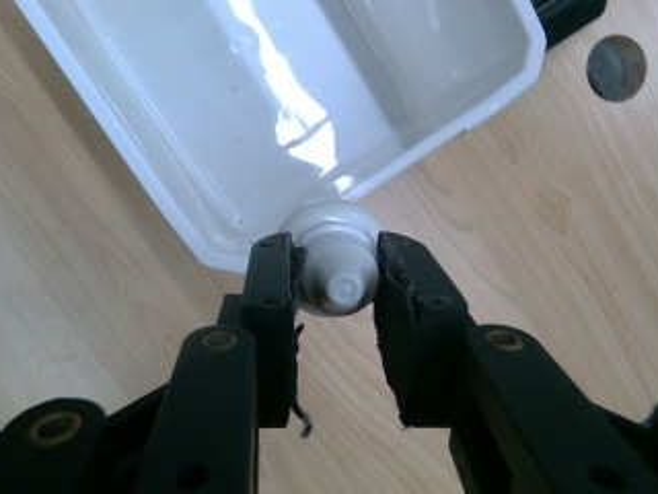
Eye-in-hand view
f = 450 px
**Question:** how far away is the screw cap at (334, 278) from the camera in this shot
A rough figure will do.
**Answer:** 9cm

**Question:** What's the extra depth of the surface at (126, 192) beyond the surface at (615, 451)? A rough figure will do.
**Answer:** 24cm

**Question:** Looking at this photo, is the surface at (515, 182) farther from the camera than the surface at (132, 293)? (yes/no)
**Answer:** yes

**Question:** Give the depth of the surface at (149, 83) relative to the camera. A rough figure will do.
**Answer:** 29cm

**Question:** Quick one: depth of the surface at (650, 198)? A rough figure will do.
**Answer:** 36cm

